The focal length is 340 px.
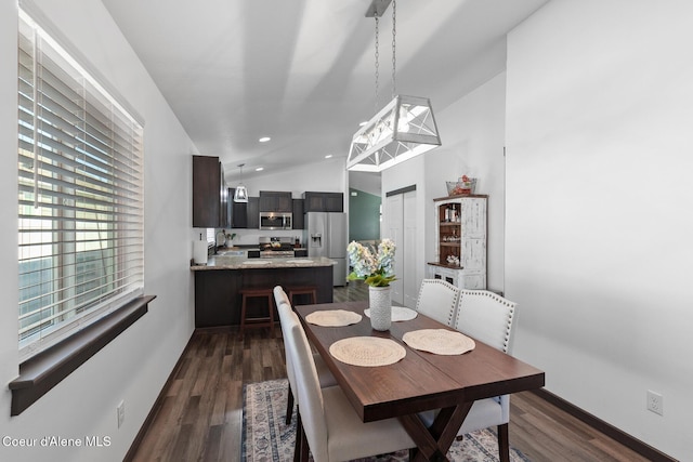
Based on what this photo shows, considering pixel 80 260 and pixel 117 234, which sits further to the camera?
pixel 117 234

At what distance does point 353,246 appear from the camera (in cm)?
198

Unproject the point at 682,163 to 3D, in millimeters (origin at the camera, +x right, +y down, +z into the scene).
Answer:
(1748, -349, 1751)

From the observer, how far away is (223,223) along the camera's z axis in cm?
486

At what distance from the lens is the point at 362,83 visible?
323 cm

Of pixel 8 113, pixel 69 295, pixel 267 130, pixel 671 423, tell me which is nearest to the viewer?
pixel 8 113

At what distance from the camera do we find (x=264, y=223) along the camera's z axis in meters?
7.99

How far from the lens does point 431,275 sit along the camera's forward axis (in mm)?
4383

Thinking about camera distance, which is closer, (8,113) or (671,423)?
(8,113)

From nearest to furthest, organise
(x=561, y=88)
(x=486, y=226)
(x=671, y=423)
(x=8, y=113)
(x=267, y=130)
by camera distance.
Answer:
(x=8, y=113), (x=671, y=423), (x=561, y=88), (x=486, y=226), (x=267, y=130)

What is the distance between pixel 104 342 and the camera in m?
1.52

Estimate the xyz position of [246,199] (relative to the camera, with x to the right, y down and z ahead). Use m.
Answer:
(-1.84, -0.58, 6.19)

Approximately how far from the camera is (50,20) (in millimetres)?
1192

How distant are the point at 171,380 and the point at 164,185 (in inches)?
65.2

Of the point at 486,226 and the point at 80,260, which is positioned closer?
the point at 80,260

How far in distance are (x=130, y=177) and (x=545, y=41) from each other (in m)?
3.04

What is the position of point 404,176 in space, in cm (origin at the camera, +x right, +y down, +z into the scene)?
(95, -89, 552)

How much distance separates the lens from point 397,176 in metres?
5.75

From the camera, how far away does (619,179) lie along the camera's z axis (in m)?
2.04

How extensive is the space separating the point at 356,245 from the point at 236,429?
57.8 inches

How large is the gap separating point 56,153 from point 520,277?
3010mm

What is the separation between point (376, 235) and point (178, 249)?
7630 mm

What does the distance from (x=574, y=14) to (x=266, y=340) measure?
13.5ft
